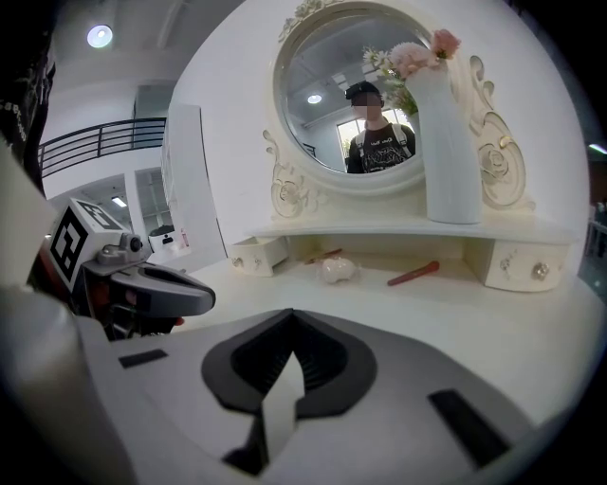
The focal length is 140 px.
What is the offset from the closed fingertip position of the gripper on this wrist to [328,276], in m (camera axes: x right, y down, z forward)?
(0.055, 0.005, 0.130)

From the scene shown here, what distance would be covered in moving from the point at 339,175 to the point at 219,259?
98.9 cm

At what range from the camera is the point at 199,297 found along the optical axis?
0.382 ft

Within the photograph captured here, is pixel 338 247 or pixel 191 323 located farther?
pixel 338 247

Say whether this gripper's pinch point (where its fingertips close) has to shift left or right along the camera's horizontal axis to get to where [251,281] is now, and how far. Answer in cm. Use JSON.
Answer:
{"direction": "left", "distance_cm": 10.1}

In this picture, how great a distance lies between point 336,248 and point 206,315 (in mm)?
332

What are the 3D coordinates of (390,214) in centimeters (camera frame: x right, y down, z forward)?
(19.6, -6.0, 27.9)

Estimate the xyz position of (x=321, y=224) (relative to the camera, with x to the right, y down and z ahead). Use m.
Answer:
(0.046, -0.036, 0.298)

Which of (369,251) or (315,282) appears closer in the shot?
(315,282)

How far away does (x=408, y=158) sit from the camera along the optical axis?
0.217 meters

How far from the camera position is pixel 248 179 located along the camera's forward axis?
1.876 feet

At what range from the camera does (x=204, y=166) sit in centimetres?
83.3

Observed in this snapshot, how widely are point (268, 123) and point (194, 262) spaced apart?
3.028ft

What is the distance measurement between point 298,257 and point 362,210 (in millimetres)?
197

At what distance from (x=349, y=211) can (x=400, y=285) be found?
206mm

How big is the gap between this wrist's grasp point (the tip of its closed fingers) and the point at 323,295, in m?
0.124

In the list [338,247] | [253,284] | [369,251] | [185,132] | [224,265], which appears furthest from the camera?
[185,132]

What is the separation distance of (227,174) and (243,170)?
7.10 inches

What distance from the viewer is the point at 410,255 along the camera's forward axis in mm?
269

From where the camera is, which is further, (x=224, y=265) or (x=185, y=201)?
(x=185, y=201)

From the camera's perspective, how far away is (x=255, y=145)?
0.474m

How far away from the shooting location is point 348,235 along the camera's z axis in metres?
0.350

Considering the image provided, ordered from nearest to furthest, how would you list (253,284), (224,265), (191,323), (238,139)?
1. (191,323)
2. (253,284)
3. (224,265)
4. (238,139)

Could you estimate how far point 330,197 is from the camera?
0.355m

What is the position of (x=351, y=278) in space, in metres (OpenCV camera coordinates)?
(0.091, 0.064, 0.242)

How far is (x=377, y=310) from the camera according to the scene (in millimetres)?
161

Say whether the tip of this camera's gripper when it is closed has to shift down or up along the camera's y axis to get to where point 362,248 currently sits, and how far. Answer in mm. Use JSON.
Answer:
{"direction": "up", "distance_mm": 36}
